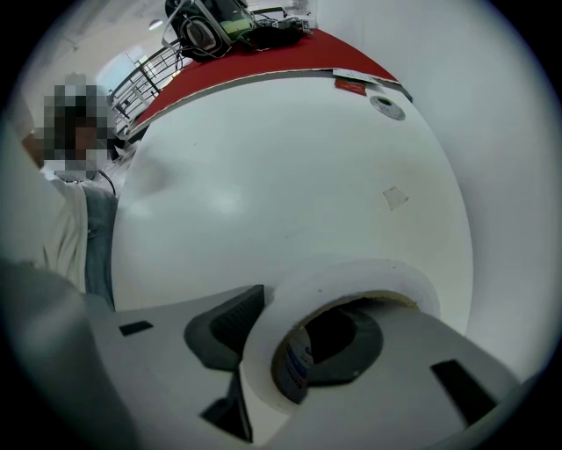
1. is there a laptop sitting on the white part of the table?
no, there isn't one there
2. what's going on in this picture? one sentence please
a gripper is holding a white roll that looks like tape over a mostly bare white table, with a person off to the left and some equipment on a red surface at the back.
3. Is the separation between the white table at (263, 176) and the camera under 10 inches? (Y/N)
Y.
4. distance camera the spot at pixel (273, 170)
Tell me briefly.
5.2 inches or so.
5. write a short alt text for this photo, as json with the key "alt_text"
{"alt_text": "fisheye view of a gripper holding a white roll over a white table, with a red surface behind it"}
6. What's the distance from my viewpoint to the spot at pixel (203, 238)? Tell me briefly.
I'd say 4.8 inches.
